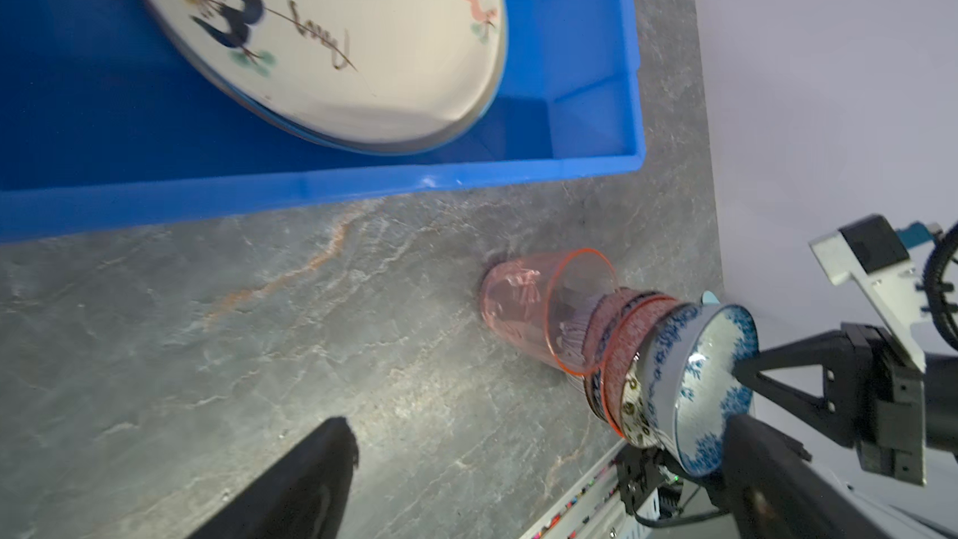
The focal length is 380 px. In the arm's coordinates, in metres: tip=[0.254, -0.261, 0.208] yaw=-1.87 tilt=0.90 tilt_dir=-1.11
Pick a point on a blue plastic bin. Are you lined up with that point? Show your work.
Blue plastic bin: at (117, 144)
Going straight down, the gripper lands at: (313, 340)
Gap right in the picture ≈ -0.090 m
Gap up in the picture ≈ 0.096 m
Picture right, in the arm's axes = (cos(yaw), sin(yaw)) = (cos(-1.87), sin(-1.87)) = (-0.295, -0.956)
Picture up, in the arm's axes = (-sin(yaw), cos(yaw)) = (0.956, -0.295)
Move = gap right × picture right + gap up × picture up = -0.090 × (-0.295, -0.956) + 0.096 × (0.956, -0.295) = (0.118, 0.058) m
Target = tip + move = (0.254, -0.261) + (0.118, 0.058) = (0.372, -0.203) m
Length of the move = √(0.118² + 0.058²) = 0.131 m
Lined up (within 0.02 m)? 0.131 ≥ 0.02, so no
